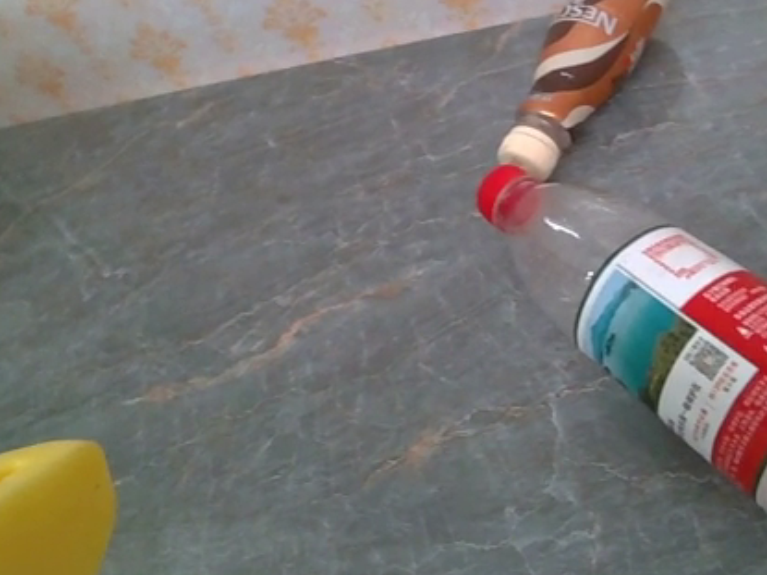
Scanning the photo from top to bottom, which of the brown bottle at (590, 45) or the red-capped bottle at (701, 342) would you reach last?

the red-capped bottle

In a NumPy image array indexed as img[row, col] with row 0 at the top, is the row index of the red-capped bottle at (701, 342) larger than that of the brown bottle at (590, 45)?

yes

Moving the brown bottle at (590, 45) and the red-capped bottle at (701, 342) only sideways so that one eclipses the other as seen from the camera, which gets eclipsed, the red-capped bottle at (701, 342) or the brown bottle at (590, 45)?

the brown bottle

Would nudging the camera rightward bring the red-capped bottle at (701, 342) closer to the middle of the view?

yes

To touch the red-capped bottle at (701, 342), would the camera have to travel farther than the brown bottle at (590, 45) is from it?

no

